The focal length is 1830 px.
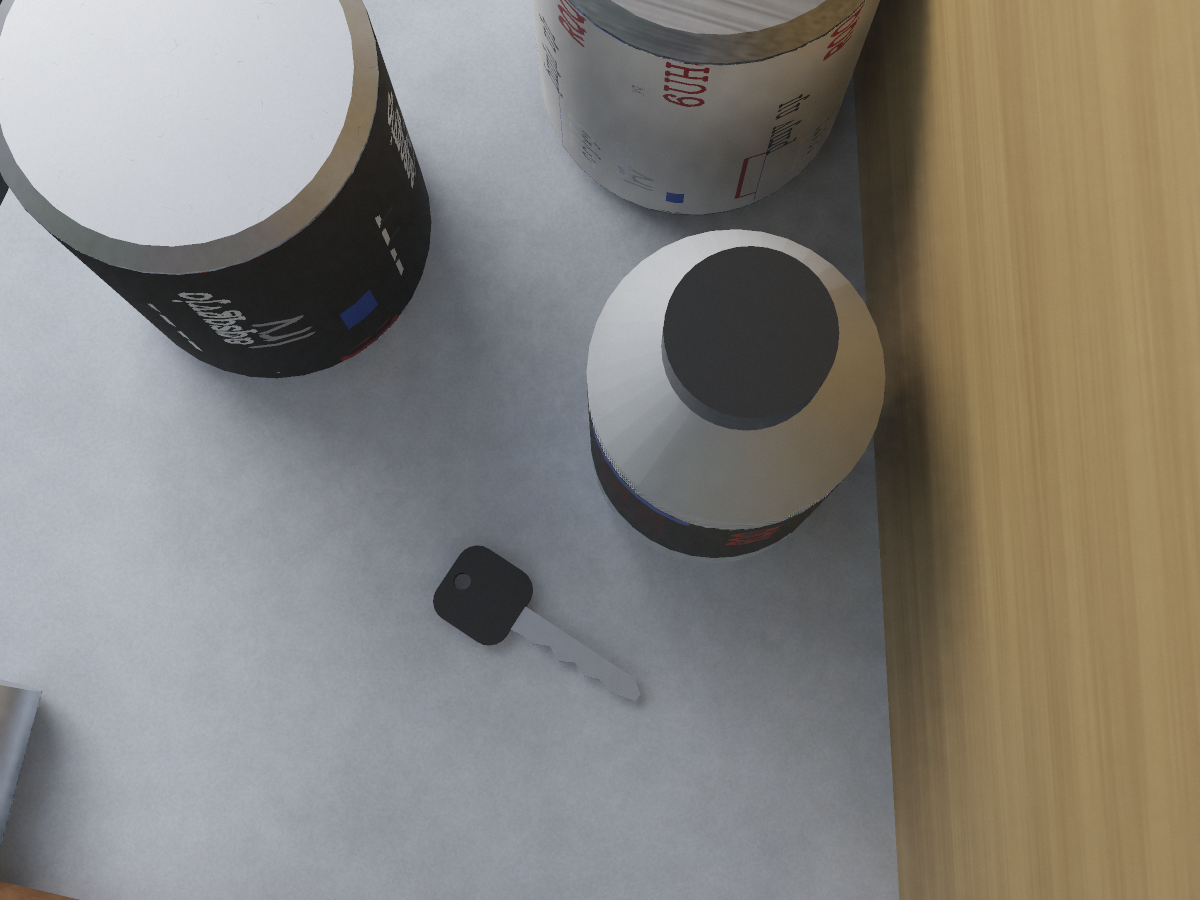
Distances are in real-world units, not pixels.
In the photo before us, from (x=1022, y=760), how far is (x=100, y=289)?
0.257 meters

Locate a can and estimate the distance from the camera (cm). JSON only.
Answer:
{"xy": [220, 169], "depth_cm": 33.2}

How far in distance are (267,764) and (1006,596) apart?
0.650 feet

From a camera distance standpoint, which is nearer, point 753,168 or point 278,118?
point 278,118

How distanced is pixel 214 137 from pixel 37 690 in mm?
151

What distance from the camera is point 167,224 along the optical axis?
0.331 meters

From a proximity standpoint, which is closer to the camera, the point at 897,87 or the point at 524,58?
the point at 897,87

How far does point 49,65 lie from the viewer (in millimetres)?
335

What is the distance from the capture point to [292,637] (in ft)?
1.408

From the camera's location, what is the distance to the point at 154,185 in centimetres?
33.2

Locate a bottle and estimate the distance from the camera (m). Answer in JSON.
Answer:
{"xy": [729, 392], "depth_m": 0.310}

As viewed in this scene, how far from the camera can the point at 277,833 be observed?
1.386 feet

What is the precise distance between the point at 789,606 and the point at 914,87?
0.420 ft

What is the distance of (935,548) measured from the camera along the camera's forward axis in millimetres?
359

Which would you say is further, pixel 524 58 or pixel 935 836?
pixel 524 58

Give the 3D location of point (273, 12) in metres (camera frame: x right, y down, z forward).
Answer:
(-0.060, -0.081, 0.337)

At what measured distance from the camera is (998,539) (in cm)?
30.2

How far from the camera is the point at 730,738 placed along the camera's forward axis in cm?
42.5

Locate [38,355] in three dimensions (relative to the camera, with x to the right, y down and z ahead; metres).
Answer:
(-0.135, -0.023, 0.440)
